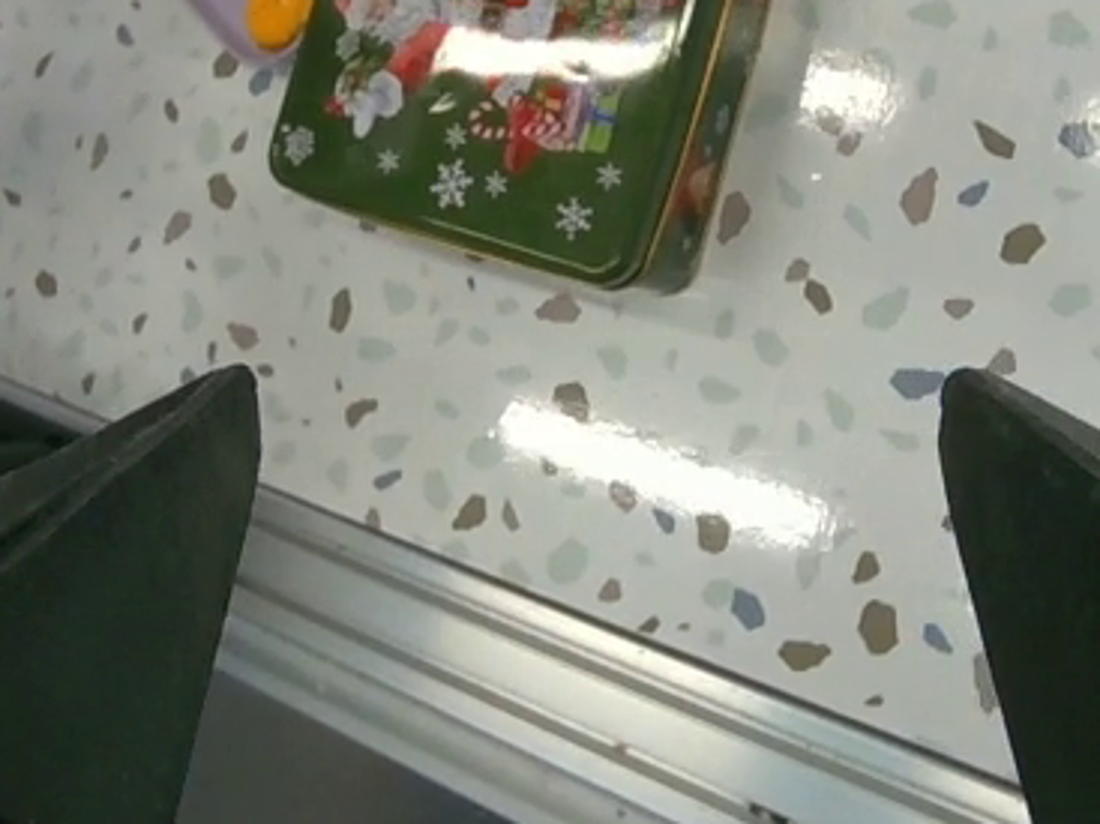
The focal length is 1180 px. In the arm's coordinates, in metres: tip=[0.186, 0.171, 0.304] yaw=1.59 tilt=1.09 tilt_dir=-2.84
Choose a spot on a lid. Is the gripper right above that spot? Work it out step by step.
Lid: pixel (502, 67)
Spot straight below the gripper: (1006, 412)
Error right in the image ≈ -0.162 m
Error up in the image ≈ 0.125 m
Image right, in the arm's axes = (cos(yaw), sin(yaw)) = (cos(1.59), sin(1.59)) = (-0.019, 1.000)
Image up, in the arm's axes = (-sin(yaw), cos(yaw)) = (-1.000, -0.019)
Move = error right × image right + error up × image up = -0.162 × (-0.019, 1.000) + 0.125 × (-1.000, -0.019) = (-0.122, -0.164) m
Target = tip + move = (0.186, 0.171) + (-0.122, -0.164) = (0.064, 0.007) m
Length of the move = √((-0.122)² + (-0.164)²) = 0.204 m
Lined up (within 0.02 m)? 0.204 ≥ 0.02, so no
